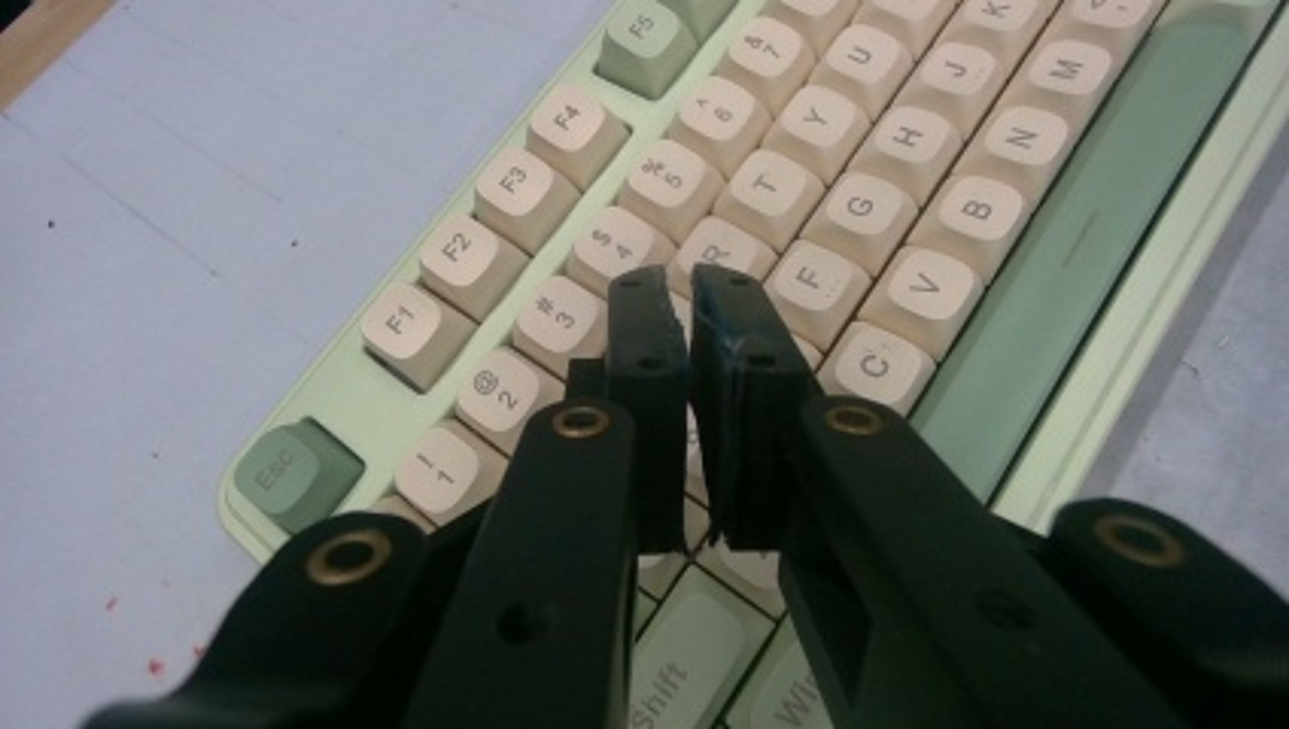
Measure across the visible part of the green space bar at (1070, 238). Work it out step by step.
Actual size ≈ 1.7 cm
Edge pixels: (1035, 217), (1121, 268)
Size in pixels = √((1121 - 1035)² + (268 - 217)²) = 100 px
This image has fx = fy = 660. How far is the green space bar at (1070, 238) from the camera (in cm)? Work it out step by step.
Depth = focal length · actual size / size in pixels = 660 · 1.7 / 100 = 11.2 cm
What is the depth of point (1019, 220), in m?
0.12
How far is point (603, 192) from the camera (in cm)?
14.6
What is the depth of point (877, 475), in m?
0.07
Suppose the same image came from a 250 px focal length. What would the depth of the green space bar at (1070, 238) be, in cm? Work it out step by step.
Depth = focal length · actual size / size in pixels = 250 · 1.7 / 100 = 4.2 cm
